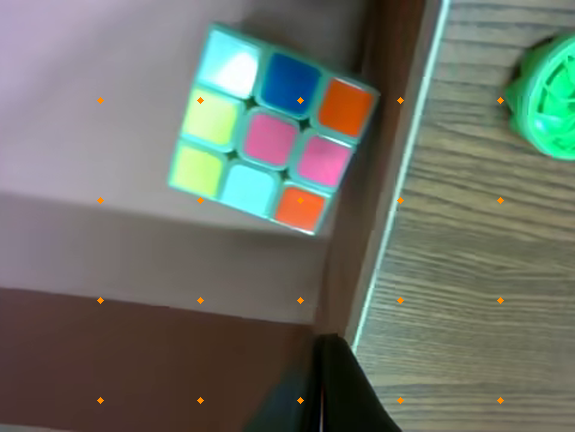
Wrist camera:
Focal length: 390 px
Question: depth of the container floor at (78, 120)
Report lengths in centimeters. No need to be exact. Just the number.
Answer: 19

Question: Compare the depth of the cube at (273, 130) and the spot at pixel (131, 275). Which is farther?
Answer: spot at pixel (131, 275)

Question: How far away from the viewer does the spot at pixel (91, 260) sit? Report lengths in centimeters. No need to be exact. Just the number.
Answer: 22

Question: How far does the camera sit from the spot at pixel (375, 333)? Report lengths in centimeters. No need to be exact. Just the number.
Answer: 24

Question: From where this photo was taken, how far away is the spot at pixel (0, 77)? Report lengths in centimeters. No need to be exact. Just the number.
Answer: 18

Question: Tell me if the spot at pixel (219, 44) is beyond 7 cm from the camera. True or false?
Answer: True.

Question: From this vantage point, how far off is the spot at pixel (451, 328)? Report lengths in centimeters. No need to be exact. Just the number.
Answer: 23

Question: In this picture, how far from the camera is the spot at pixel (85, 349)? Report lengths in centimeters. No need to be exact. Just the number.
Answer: 21

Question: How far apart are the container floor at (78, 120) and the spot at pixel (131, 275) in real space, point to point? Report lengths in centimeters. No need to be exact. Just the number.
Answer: 9

